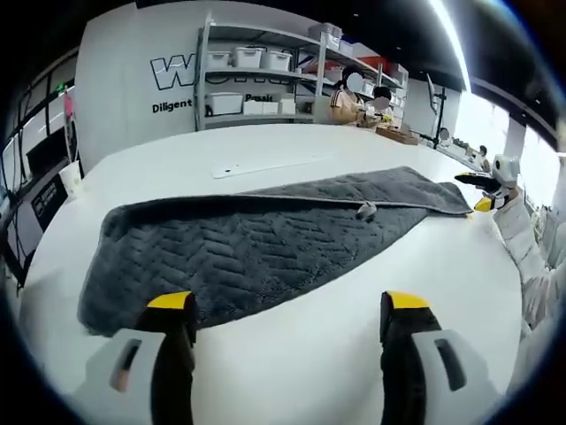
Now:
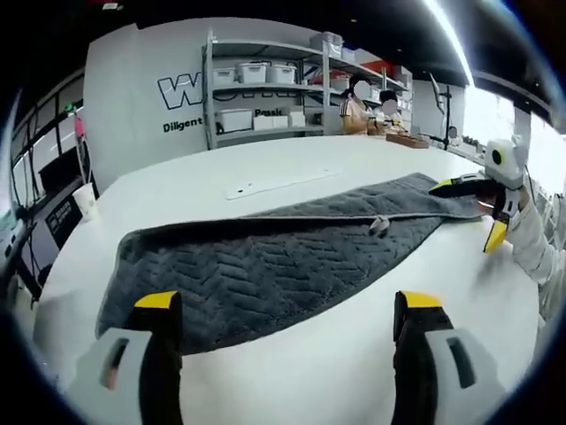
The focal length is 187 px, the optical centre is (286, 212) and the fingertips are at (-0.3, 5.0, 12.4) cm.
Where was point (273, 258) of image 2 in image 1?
[260, 236]
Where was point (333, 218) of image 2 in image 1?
[320, 200]
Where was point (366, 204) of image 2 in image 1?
[354, 189]
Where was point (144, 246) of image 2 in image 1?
[129, 222]
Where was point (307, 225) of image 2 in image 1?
[294, 205]
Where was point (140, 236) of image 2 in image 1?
[125, 211]
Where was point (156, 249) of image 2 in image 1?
[140, 225]
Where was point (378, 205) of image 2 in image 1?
[365, 192]
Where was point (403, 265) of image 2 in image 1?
[390, 250]
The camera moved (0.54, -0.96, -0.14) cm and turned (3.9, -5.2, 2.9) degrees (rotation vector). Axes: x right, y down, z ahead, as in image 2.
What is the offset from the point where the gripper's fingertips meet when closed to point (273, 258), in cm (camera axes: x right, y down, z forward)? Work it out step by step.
In image 1: (260, 236)
Lens distortion: small
Without the rotation = (260, 236) rotated by (-3.9, 5.2, -2.9) degrees = (279, 250)
Disparity in y = 250 - 258 = -8 px, too small to triangulate
Estimated depth ~ 18.7 cm
Right of the camera ~ -1.3 cm
Down from the camera ~ 4.8 cm
From the fingertips = (right, down, depth) - fingertips = (-1.3, 4.8, 18.7) - (-0.3, 5.0, 12.4) = (-1.0, -0.2, 6.3) cm
Between the fingers? no
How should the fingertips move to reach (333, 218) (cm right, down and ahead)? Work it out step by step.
In image 1: (320, 200)
Lens distortion: small
Without the rotation = (320, 200) rotated by (-3.9, 5.2, -2.9) degrees = (337, 210)
Disparity in y = 210 - 218 = -8 px, too small to triangulate
Estimated depth ~ 23.4 cm
Right of the camera = (x - centre x) * depth / focal length = (333 - 286) * 23.4 / 187 = 5.9 cm
Down from the camera = (y - centre y) * depth / focal length = (218 - 212) * 23.4 / 187 = 0.8 cm
From the fingertips = (right, down, depth) - fingertips = (5.9, 0.8, 23.4) - (-0.3, 5.0, 12.4) = (6.2, -4.2, 11.0) cm
Between the fingers? no
